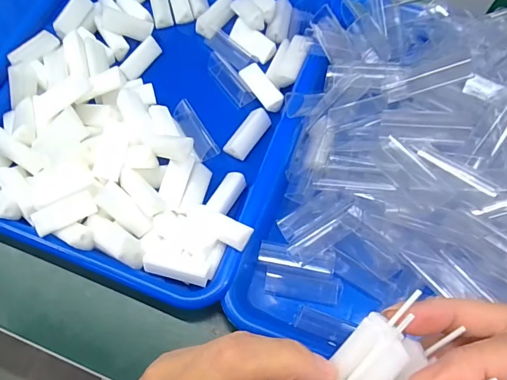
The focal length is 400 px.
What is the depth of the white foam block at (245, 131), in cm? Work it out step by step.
Opposite edges: (265, 111), (230, 156)
Physical span ≈ 4.8 cm
Span in the image = sqrt((265 - 230)^2 + (156 - 111)^2) = 57 px
Distance = focal length * physical span / span in the image = 400 * 4.8 / 57 = 33.7 cm
